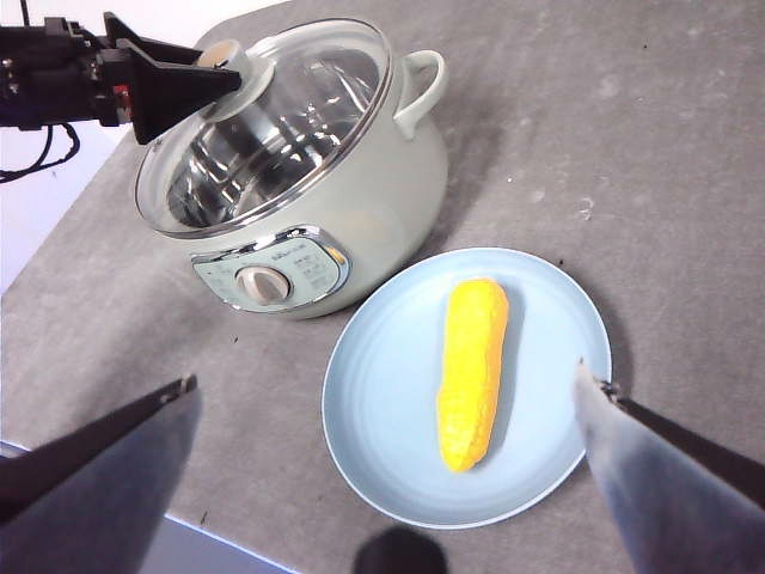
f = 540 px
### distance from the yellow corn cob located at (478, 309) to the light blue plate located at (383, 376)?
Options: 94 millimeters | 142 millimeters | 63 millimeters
94 millimeters

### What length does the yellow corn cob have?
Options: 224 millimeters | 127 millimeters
127 millimeters

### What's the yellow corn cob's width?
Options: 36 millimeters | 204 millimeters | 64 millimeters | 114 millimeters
36 millimeters

